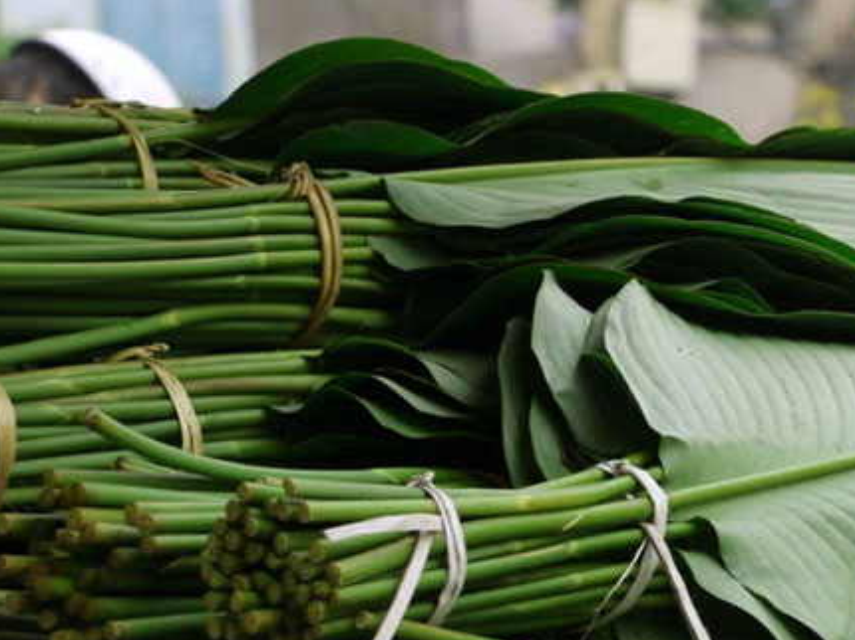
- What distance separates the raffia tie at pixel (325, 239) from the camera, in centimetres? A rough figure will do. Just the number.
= 182
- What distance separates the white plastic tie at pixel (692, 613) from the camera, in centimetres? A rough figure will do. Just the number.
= 168
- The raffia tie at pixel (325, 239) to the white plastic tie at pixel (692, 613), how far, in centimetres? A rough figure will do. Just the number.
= 32
